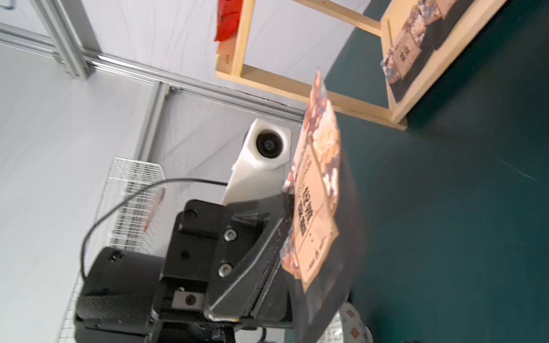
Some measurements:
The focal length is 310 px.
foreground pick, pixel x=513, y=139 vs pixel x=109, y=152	pixel x=513, y=139
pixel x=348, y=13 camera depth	0.44 m
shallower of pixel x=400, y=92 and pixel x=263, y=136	pixel x=263, y=136
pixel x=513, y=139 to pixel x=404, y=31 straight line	0.21 m
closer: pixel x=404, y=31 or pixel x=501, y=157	pixel x=501, y=157
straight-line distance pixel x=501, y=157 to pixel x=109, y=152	0.82 m
